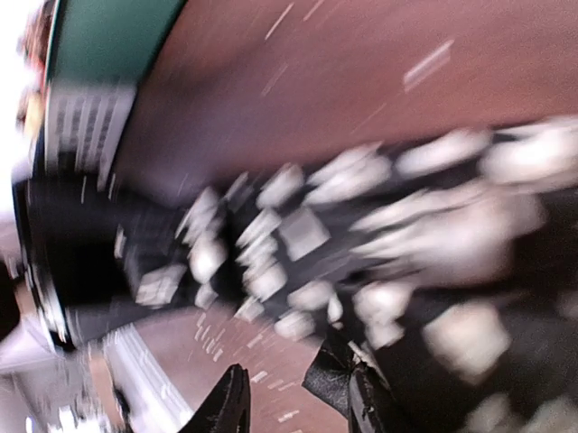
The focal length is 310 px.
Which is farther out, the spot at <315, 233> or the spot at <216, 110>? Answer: spot at <216, 110>
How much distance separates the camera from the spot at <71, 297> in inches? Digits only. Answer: 4.6
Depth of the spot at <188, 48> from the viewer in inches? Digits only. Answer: 6.4
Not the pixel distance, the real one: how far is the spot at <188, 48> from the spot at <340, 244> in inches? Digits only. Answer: 6.0
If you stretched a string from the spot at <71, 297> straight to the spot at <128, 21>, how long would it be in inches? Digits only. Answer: 6.6
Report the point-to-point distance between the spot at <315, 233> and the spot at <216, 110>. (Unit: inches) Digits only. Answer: 3.3
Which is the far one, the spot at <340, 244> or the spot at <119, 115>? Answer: spot at <119, 115>
